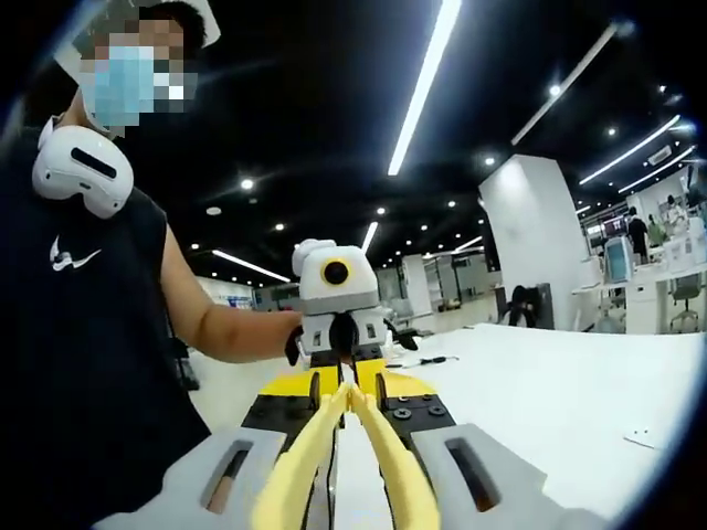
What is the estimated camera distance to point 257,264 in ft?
18.283

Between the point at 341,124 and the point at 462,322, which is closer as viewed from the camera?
the point at 341,124

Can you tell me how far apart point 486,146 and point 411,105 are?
5.208ft

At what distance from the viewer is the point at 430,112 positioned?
6.161 feet

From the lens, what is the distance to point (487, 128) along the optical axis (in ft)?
6.640

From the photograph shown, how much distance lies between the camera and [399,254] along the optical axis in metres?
5.968

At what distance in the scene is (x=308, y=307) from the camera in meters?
0.223

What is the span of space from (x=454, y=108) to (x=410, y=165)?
1.070 m

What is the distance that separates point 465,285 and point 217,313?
5.965 meters

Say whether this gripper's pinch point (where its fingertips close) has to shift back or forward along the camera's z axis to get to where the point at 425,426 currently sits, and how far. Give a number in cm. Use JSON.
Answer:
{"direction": "back", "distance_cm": 6.6}

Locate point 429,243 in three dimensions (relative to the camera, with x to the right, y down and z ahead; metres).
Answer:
(1.940, -0.655, 5.383)

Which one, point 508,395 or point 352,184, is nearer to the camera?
point 508,395

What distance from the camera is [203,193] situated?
8.741 feet

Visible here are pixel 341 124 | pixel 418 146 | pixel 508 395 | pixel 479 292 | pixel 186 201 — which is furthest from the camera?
pixel 479 292

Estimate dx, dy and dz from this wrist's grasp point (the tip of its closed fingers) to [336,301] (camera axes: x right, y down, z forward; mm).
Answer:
(-23, -25, 94)

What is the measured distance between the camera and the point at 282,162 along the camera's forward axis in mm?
2487

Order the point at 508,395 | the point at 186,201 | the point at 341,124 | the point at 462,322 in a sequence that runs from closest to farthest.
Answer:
1. the point at 508,395
2. the point at 341,124
3. the point at 186,201
4. the point at 462,322

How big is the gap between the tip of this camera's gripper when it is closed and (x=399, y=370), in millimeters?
1087

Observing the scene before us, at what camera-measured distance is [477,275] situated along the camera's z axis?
5194 mm

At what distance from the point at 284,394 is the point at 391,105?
95.58 inches

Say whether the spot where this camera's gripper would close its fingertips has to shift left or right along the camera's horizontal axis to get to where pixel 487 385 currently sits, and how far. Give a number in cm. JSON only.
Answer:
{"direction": "right", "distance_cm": 49.0}

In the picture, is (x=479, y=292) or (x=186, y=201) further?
(x=479, y=292)

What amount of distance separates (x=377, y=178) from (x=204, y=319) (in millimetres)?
3094

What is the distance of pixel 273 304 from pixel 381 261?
9.959 ft

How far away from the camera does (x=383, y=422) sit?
0.064 meters

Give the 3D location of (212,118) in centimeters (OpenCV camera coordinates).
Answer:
(-130.6, -145.9, 160.1)

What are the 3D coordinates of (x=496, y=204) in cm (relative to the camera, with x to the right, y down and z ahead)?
(213.2, -95.0, 278.6)
